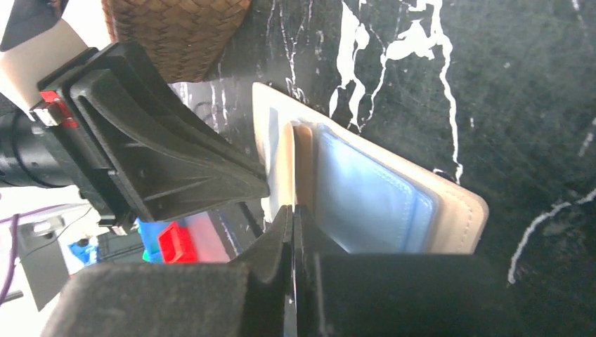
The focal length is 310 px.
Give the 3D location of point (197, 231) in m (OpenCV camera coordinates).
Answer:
(-0.225, 0.132, 0.675)

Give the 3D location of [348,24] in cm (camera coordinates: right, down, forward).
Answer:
(2.0, -5.9, 12.1)

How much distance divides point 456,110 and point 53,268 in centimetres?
121.3

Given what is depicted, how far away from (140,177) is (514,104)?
187 mm

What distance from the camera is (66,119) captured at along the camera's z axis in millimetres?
150

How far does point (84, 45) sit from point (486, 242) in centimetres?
21.7

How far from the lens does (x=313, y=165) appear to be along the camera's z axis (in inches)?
6.08

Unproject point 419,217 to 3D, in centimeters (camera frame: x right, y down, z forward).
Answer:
(4.3, 1.6, 10.7)

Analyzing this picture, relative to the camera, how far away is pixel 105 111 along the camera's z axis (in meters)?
0.148

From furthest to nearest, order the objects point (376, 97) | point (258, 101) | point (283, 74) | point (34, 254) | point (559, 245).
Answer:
point (34, 254) → point (258, 101) → point (283, 74) → point (376, 97) → point (559, 245)

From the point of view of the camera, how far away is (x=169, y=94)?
0.631 ft

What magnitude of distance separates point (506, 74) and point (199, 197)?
0.600ft

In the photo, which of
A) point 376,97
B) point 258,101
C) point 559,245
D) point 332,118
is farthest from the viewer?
point 258,101

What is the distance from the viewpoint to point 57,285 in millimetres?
935

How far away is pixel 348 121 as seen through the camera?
0.135m

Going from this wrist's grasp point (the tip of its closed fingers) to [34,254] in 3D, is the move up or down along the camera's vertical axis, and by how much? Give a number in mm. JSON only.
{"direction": "down", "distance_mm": 225}

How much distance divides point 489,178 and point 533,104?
23 mm

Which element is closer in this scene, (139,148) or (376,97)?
(376,97)

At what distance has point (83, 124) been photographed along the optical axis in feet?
0.494

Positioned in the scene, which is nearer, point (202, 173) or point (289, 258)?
point (289, 258)

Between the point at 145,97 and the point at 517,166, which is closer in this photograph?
the point at 517,166

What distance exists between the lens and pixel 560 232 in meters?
0.074

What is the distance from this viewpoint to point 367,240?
13.5 centimetres

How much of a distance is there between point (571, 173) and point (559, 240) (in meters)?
0.018

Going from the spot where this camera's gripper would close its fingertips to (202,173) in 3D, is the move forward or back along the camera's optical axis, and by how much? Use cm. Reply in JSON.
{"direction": "forward", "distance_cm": 4.5}

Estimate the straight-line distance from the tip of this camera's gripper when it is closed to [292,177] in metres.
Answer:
0.017

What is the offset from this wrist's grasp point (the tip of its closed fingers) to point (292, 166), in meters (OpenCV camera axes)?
(0.005, -0.020, 0.007)
